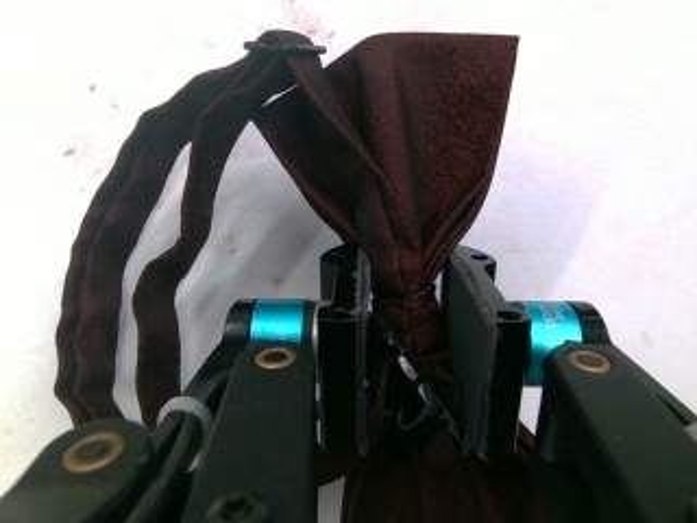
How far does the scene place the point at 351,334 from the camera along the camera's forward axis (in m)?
0.074

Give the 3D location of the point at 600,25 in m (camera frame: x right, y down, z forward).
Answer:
(0.079, -0.074, 0.145)

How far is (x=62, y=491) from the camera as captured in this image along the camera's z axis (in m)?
0.050

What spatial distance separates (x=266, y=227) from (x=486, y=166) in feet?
0.221

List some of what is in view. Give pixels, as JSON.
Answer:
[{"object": "dark red bow tie", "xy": [408, 173]}]

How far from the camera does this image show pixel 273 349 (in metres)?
0.070

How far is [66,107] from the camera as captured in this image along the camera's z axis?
138mm

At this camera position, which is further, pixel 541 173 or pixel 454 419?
pixel 541 173

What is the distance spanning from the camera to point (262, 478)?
4.9 centimetres

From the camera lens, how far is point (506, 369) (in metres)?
0.074

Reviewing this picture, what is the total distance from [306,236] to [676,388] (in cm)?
11.1

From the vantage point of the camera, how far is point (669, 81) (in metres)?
0.142

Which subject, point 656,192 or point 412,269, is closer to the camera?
point 412,269

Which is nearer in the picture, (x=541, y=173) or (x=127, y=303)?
(x=127, y=303)

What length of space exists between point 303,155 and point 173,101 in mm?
68

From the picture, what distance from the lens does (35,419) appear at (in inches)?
4.91

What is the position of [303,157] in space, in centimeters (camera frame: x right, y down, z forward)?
(-0.8, -2.0, 9.1)

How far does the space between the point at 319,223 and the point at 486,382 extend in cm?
7.3
